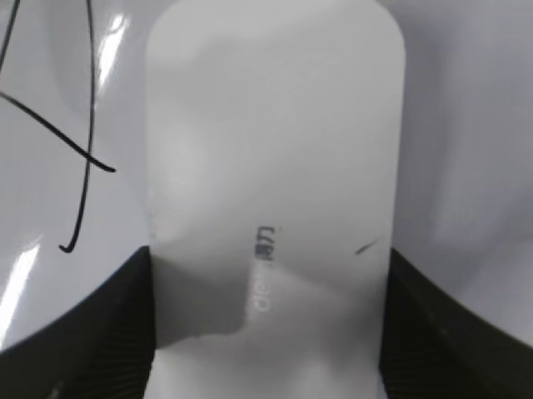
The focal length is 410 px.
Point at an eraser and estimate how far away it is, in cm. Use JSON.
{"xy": [275, 166], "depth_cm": 9.3}
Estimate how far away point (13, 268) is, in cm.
15.3
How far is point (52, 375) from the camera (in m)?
0.06
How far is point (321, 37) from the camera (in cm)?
8.7
